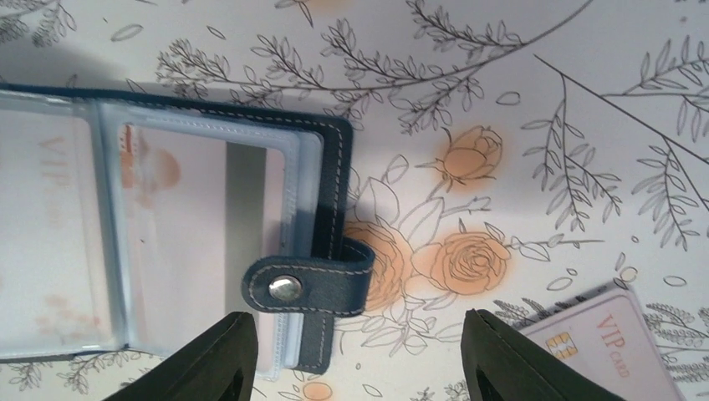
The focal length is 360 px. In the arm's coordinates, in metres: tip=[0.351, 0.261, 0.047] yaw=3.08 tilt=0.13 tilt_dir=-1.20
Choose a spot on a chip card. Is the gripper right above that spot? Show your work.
Chip card: pixel (602, 342)
Going straight down, the gripper lands at: (366, 293)
Error right in the picture: about 0.087 m
Error up in the picture: about -0.032 m
Picture right, in the arm's axes = (cos(yaw), sin(yaw)) = (cos(3.08), sin(3.08)) = (-0.998, 0.062)
Picture up, in the arm's axes = (-sin(yaw), cos(yaw)) = (-0.062, -0.998)
Move = error right * picture right + error up * picture up = 0.087 * (-0.998, 0.062) + (-0.032) * (-0.062, -0.998) = (-0.085, 0.037) m
New position = tip + move = (0.351, 0.261) + (-0.085, 0.037) = (0.266, 0.298) m
Length of the move = sqrt((-0.085)^2 + 0.037^2) = 0.093 m
Lined up (within 0.02 m)? 0.093 >= 0.02, so no
